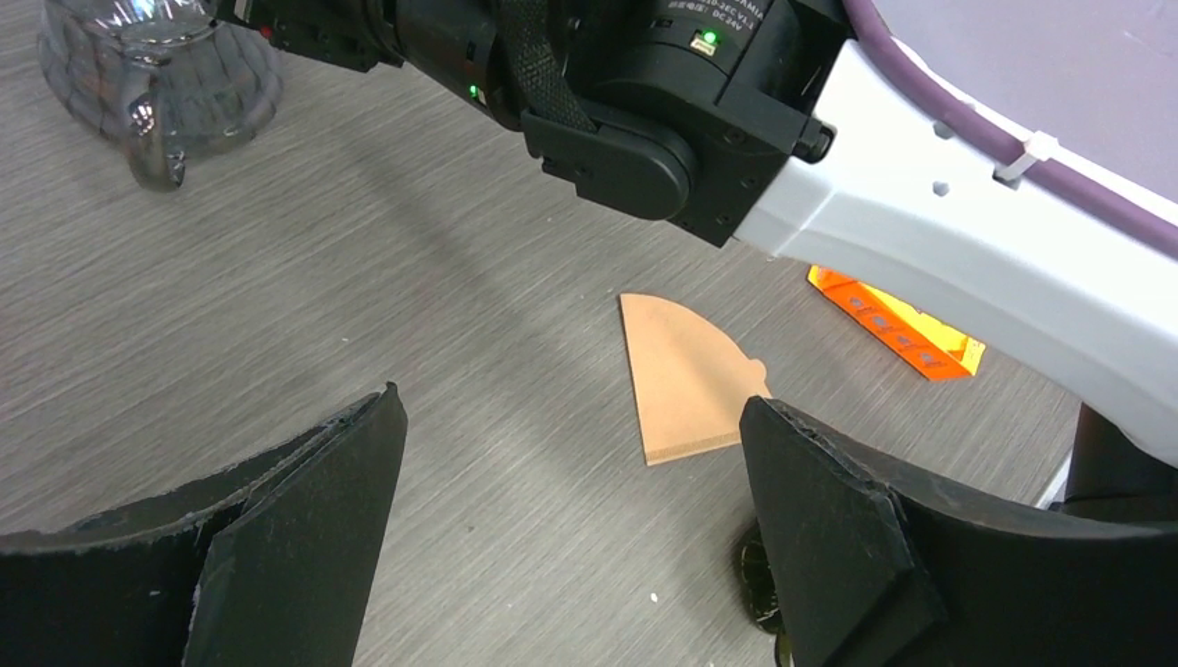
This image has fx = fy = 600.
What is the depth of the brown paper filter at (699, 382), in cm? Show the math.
True span ≈ 10.2 cm
Endpoints: (688, 309), (710, 449)
Span in pixels = √((710 − 688)² + (449 − 309)²) = 142 px
Distance from the camera = focal length × true span ÷ span in pixels = 600 × 10.2 ÷ 142 = 43.1 cm
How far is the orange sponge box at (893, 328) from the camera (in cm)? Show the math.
True span ≈ 14.5 cm
Endpoints: (815, 287), (976, 372)
Span in pixels = √((976 − 815)² + (372 − 287)²) = 182 px
Distance from the camera = focal length × true span ÷ span in pixels = 600 × 14.5 ÷ 182 = 47.8 cm
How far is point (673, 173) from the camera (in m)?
0.172
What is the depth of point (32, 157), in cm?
31.4
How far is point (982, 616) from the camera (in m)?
0.063
